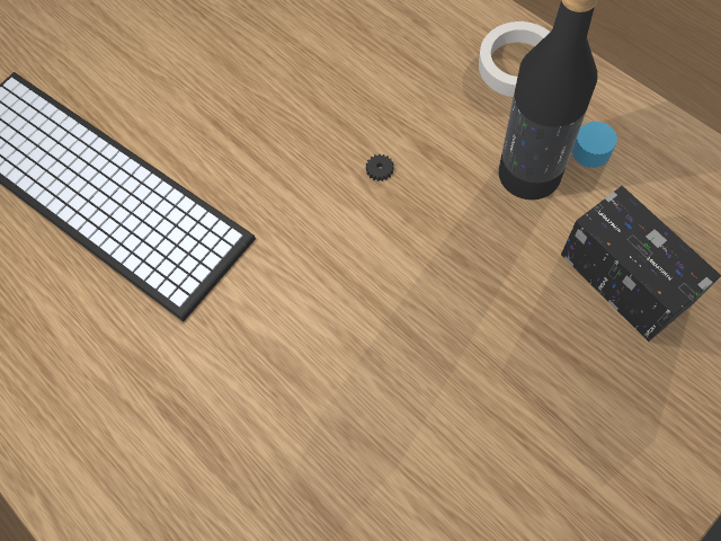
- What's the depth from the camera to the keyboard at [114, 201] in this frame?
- 34.7 inches
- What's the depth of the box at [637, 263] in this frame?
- 28.6 inches
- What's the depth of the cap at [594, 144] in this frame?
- 33.4 inches
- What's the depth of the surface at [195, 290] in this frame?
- 32.5 inches
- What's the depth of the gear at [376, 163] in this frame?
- 34.8 inches
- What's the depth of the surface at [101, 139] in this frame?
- 36.1 inches
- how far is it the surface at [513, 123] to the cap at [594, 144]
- 5.7 inches
